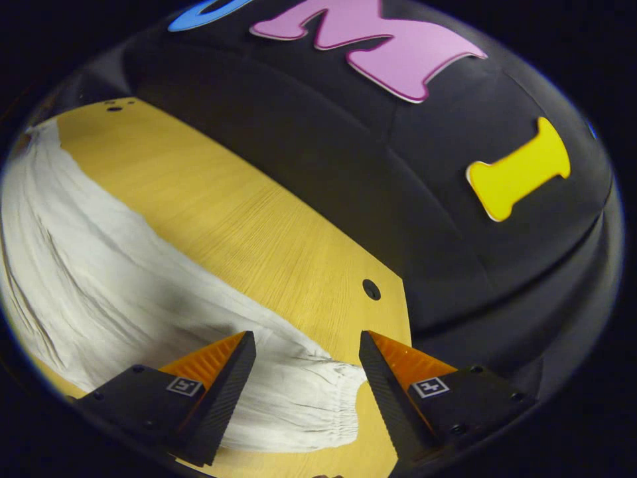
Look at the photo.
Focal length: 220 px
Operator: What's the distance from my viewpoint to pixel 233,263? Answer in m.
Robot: 0.257 m
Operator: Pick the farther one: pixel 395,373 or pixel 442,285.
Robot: pixel 442,285
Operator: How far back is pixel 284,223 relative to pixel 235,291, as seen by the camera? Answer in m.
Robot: 0.183 m
